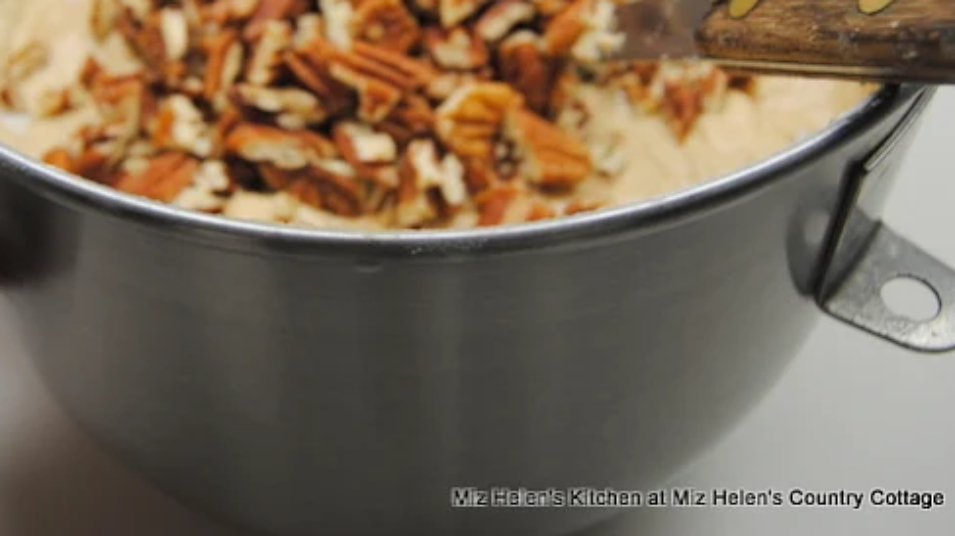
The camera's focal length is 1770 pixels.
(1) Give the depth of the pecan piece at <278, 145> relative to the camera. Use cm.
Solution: About 37.1 cm.
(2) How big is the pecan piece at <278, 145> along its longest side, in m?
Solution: Around 0.023 m long.
